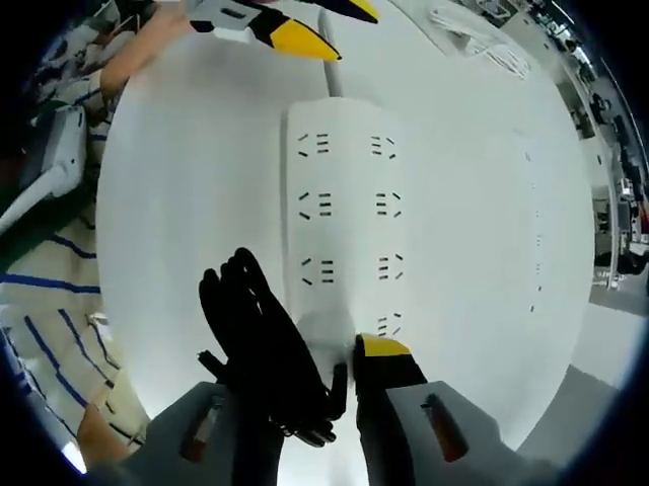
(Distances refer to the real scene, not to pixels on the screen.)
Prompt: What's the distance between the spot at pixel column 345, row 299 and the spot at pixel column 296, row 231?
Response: 58 millimeters.

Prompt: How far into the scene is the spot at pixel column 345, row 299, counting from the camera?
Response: 142 millimeters.

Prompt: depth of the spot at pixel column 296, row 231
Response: 147 millimeters.

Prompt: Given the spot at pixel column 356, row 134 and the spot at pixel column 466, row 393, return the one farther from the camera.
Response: The spot at pixel column 466, row 393.

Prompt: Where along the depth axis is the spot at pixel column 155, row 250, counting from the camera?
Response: 160 millimeters.

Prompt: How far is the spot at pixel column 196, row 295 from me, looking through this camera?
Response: 165 millimeters.

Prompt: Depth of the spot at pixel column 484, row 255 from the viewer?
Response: 181 millimeters.

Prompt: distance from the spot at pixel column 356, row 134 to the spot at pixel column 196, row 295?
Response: 190 millimeters.

